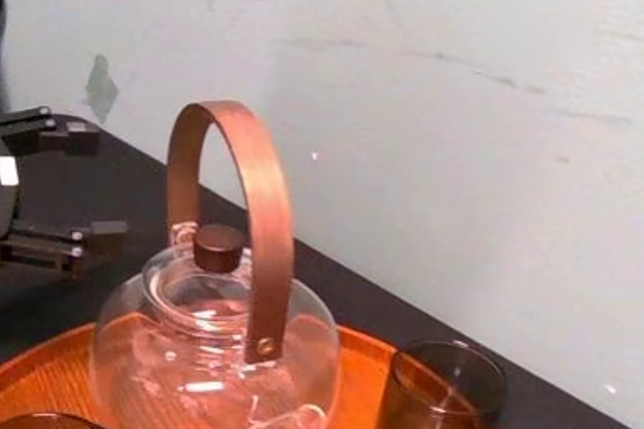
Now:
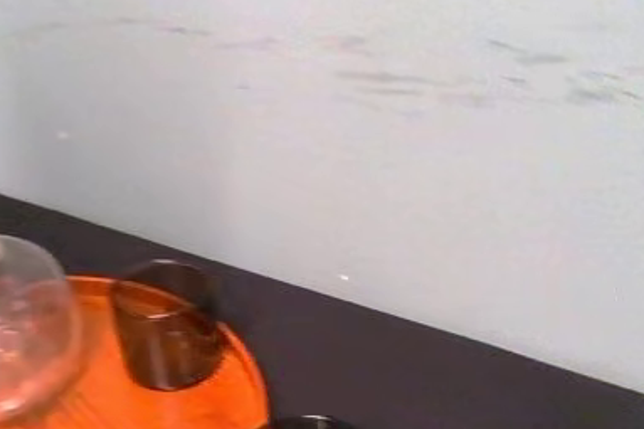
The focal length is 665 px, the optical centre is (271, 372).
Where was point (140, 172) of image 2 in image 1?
[395, 215]
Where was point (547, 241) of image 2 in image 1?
out of view
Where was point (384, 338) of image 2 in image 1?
out of view
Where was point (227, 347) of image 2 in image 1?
out of view
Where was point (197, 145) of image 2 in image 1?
[479, 206]
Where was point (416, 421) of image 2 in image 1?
out of view
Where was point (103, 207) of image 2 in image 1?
[335, 238]
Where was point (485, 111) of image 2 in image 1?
out of view
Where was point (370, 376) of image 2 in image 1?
out of view
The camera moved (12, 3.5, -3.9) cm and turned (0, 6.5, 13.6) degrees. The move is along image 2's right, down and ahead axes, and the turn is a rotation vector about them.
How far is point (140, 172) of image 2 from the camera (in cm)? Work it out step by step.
Match in image 1: (395, 215)
Lens distortion: small
Corrected for the turn = (395, 215) rotated by (0, -6.5, -13.6) degrees = (279, 201)
Parallax in x = 279 - 140 = 139 px
Pixels from centre = 279 - 271 = 8 px
Depth = (focal length * move right - pixels from centre * move ahead) / parallax = (665 * 12 - 8 * (-3.9)) / 139 = (7980 - (-31.2)) / 139 = 8011.2 / 139 = 57.6 cm
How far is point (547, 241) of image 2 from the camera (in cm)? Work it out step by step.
Match in image 1: out of view, so can't triangulate
Estimated depth: about 39.8 cm
